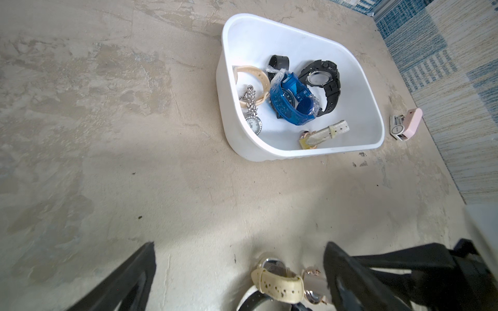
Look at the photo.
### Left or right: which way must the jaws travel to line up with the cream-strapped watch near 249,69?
right

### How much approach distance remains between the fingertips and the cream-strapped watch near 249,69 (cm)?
19.7

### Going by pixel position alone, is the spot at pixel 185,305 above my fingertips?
no

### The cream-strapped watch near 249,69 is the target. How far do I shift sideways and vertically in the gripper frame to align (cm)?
right: 1.3 and up: 7.3

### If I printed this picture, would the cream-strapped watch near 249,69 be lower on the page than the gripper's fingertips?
no

